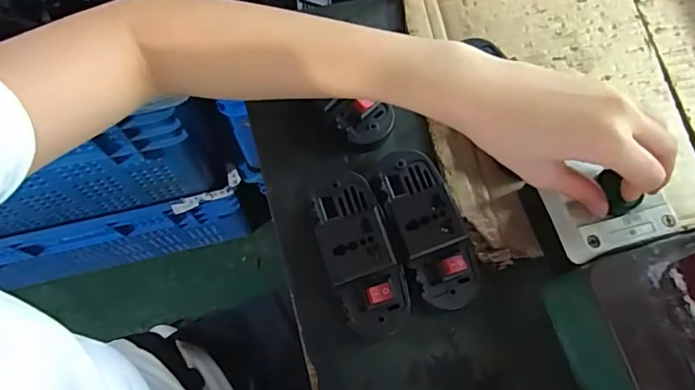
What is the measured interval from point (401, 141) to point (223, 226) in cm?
69.4

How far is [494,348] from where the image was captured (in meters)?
0.343

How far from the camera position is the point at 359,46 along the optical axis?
0.292 m

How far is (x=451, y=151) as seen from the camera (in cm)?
38.7

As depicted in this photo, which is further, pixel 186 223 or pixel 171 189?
pixel 186 223

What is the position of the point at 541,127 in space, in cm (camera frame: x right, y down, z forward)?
(10.2, -3.6, 27.0)

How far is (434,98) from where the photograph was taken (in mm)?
285

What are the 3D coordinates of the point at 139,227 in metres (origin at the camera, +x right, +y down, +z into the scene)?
(-0.361, 0.056, 0.892)

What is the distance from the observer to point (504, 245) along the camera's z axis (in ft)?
1.190

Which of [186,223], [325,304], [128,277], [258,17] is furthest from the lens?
[128,277]

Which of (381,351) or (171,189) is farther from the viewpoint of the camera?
(171,189)

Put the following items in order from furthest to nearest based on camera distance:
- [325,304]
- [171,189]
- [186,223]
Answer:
[186,223] > [171,189] > [325,304]

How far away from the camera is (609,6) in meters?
0.432

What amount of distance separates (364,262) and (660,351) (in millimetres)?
172

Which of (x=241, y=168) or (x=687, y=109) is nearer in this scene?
(x=687, y=109)

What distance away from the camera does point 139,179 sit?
74.1 centimetres

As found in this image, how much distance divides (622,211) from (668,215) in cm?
3.1

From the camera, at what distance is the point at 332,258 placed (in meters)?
0.328

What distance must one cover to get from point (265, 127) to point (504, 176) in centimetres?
18.2

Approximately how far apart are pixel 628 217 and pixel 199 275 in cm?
91.8

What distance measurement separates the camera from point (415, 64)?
0.281 metres

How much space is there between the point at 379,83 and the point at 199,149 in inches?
23.74

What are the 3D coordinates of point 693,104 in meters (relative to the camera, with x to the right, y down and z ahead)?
(0.273, -0.072, 0.406)
